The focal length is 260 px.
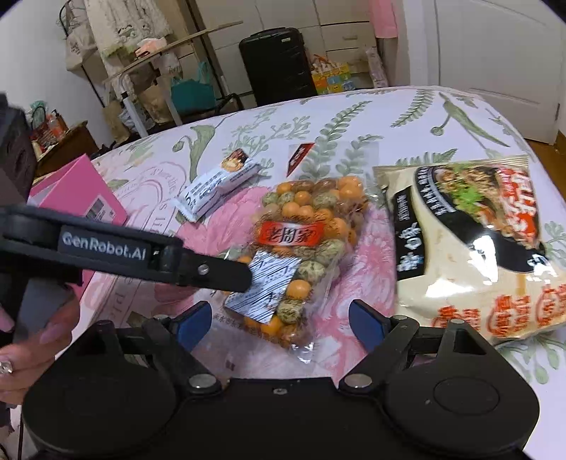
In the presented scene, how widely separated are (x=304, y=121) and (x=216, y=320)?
0.299 meters

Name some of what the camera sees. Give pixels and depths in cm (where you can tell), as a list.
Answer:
- small red sachet (299,157)
- white snack bar (215,186): 25.3 cm
- pink box (79,193): 24.3 cm
- black suitcase (277,67): 127.7 cm
- beige noodle packet (470,241): 11.6 cm

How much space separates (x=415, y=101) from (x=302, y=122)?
18.7cm

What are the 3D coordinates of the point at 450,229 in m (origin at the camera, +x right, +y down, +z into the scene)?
(0.097, -0.009, 0.126)

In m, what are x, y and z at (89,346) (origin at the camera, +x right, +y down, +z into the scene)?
(-0.063, 0.034, 0.066)

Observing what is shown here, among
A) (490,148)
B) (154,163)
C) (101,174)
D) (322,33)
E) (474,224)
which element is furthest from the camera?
(322,33)

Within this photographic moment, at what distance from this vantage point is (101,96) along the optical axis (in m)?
1.452

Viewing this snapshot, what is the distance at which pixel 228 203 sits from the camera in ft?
0.867

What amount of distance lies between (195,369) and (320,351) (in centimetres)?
10.3

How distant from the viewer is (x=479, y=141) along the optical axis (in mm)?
230

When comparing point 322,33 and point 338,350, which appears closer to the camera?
point 338,350

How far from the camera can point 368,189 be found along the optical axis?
22.4cm

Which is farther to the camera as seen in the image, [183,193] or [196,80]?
[196,80]

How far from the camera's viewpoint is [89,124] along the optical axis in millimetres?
1416

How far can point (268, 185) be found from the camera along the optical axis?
268mm

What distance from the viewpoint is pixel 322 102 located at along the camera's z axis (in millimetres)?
392

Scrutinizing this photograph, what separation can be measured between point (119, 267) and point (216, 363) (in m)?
0.102

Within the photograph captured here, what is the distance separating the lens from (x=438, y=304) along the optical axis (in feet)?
0.374
